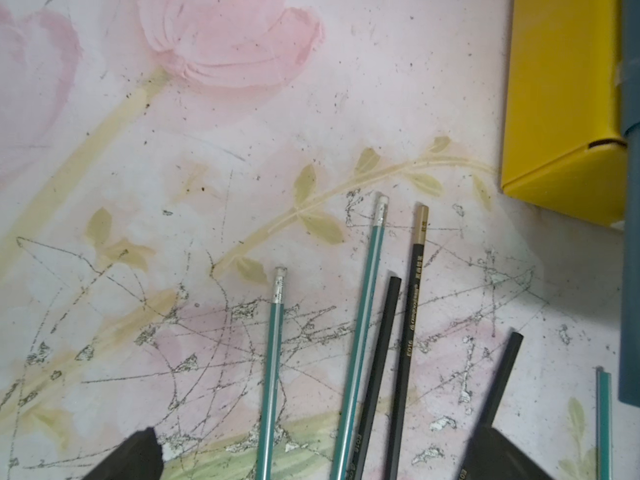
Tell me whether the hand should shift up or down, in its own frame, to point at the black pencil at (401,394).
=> down
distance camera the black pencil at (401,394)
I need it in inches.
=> 7.6
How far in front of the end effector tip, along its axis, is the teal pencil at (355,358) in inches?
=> 3.3
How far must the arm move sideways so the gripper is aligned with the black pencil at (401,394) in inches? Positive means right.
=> 2.0
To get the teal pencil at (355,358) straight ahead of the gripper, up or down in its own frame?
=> down
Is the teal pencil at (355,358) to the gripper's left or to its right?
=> right
